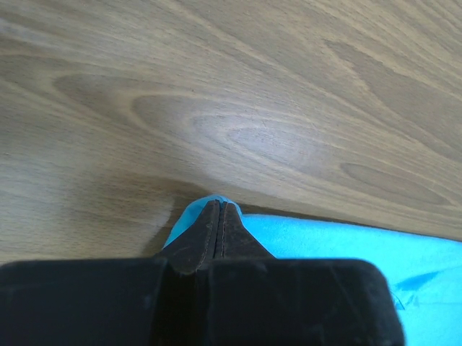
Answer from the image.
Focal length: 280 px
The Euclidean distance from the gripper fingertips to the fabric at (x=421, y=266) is 24.3cm.
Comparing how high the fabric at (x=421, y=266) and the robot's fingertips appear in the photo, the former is lower.
